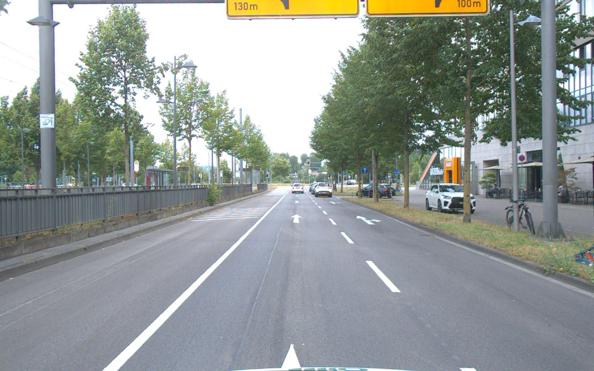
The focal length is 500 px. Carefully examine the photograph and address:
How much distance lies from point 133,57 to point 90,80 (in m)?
1.52

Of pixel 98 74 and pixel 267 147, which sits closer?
pixel 98 74

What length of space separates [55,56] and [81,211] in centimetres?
352

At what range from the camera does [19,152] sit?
53.9 m

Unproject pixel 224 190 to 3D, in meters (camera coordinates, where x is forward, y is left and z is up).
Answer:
(36.05, 5.60, -0.58)

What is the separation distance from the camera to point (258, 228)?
1710 cm

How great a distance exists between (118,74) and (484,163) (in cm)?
4214

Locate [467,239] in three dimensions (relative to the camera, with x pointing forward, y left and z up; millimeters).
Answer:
(13458, -4467, -1454)

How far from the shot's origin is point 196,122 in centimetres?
2772

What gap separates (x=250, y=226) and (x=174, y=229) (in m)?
2.69

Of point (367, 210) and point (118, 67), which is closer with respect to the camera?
point (118, 67)

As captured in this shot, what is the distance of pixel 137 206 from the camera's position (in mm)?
16475

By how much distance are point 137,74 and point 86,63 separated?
1537 mm

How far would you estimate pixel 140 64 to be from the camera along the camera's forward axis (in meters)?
16.7

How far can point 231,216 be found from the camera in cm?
2268

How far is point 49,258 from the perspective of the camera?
9162mm

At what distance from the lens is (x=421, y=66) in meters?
19.2

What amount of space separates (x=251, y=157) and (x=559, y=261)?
51.5 metres

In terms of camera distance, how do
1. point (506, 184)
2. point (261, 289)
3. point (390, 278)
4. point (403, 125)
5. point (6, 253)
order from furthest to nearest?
1. point (506, 184)
2. point (403, 125)
3. point (6, 253)
4. point (390, 278)
5. point (261, 289)

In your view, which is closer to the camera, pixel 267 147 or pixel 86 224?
pixel 86 224

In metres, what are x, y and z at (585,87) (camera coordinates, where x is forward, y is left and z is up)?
(33.00, -18.75, 6.02)

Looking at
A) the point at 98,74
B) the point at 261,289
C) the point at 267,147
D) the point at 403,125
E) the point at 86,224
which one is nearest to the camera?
the point at 261,289

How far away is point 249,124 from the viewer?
57501mm
